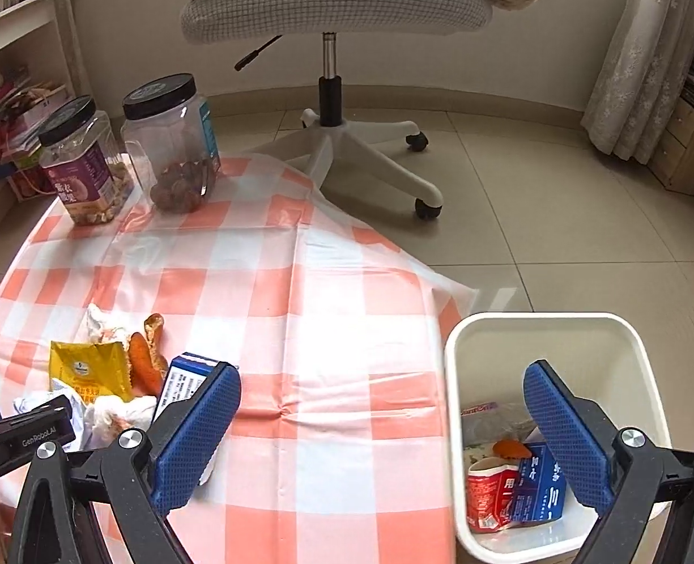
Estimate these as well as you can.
**Depth ordering question: point (515, 151) in front of point (500, 389) relative to the camera?**
no

**does point (470, 514) exceed 17 cm in distance from the camera**
yes

**which is deeper point (249, 387) or point (221, 88)**
point (221, 88)

**Report the depth value at point (133, 35). Give it in centimeters. No need to be exact.**
approximately 86 cm

**Please report the distance between the lens and point (455, 46). Give it in centimeters. No need to be exact.**
approximately 98 cm

